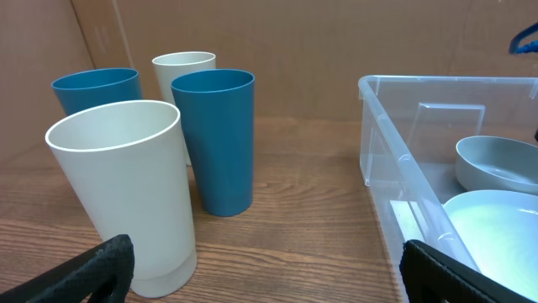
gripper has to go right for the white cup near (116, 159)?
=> no
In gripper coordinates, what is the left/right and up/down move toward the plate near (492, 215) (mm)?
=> right: 254 millimeters / down: 128 millimeters
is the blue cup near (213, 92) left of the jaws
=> yes
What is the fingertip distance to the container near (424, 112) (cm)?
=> approximately 39.1 centimeters
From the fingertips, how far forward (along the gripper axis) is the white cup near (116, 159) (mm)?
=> approximately 81 millimeters
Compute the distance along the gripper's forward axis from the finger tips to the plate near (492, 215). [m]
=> approximately 0.176 meters
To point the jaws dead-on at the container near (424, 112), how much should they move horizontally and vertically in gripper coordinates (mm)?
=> right: 227 millimeters / down: 50 millimeters
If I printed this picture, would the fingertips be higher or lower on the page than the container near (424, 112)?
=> lower
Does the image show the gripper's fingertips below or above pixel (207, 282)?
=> above
